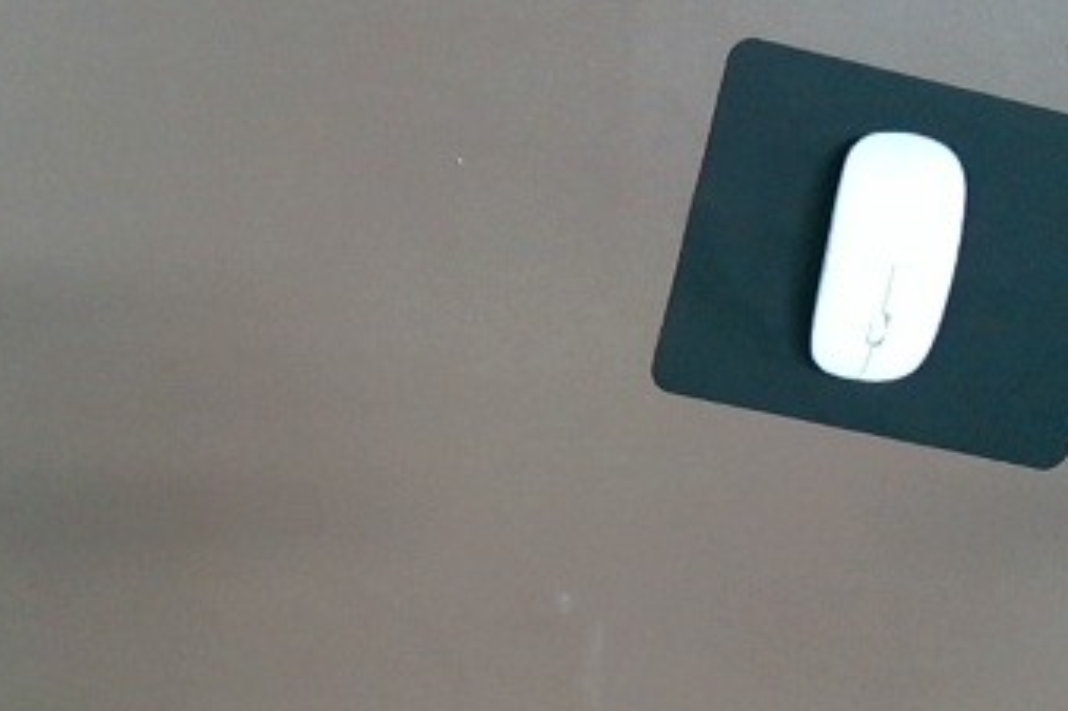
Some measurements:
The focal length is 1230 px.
width of the white oval mouse more than 3.9 cm?
[A] No
[B] Yes
B
Would the white oval mouse have to shift to the right or to the left to be centred horizontally in the shot?
[A] left
[B] right
A
